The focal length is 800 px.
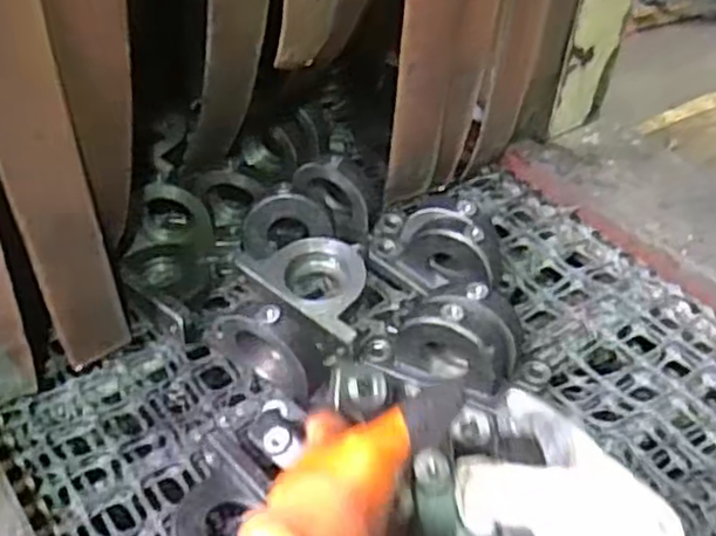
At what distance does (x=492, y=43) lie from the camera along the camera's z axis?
0.785 metres

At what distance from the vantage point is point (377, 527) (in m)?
0.353

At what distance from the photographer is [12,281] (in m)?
0.585

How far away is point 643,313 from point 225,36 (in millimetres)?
485

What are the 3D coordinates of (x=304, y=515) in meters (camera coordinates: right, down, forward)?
(-0.023, 0.105, 0.339)

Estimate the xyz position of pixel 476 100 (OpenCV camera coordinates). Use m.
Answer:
(0.120, -0.172, 0.826)

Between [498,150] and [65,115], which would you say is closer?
[65,115]

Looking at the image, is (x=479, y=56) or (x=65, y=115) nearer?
(x=65, y=115)

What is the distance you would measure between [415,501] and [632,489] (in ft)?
0.363

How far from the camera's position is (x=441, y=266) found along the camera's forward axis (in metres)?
0.814

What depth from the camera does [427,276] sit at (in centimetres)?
78.6

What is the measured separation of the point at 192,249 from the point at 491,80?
0.351 m

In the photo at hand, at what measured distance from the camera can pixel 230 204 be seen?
874 millimetres

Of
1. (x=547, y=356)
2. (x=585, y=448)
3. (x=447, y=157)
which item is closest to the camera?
(x=585, y=448)

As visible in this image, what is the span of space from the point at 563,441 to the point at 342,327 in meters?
0.311

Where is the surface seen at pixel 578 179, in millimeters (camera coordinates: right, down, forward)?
(239, -96, 888)

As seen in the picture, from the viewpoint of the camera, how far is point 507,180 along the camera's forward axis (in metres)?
0.948

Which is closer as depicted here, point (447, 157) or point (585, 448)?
point (585, 448)

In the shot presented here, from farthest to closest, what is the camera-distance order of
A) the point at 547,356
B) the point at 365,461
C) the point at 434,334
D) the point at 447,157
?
1. the point at 447,157
2. the point at 547,356
3. the point at 434,334
4. the point at 365,461

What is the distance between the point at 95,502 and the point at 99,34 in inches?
14.07

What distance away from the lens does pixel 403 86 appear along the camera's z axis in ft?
2.466

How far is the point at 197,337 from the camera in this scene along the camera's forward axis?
751mm

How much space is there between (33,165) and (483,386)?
0.411 m
